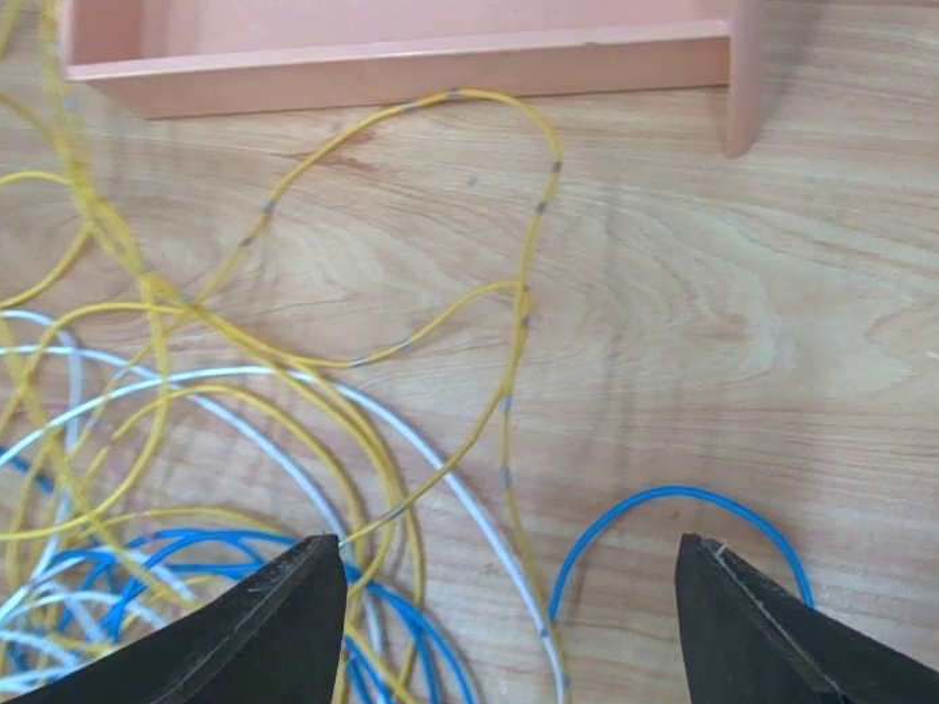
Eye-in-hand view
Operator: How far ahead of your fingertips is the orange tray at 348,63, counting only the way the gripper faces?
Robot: About 4.6 inches.
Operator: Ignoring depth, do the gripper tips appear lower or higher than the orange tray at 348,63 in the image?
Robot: Lower.
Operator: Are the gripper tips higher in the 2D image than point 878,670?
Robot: Yes.
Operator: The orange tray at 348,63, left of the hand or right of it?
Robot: Left.
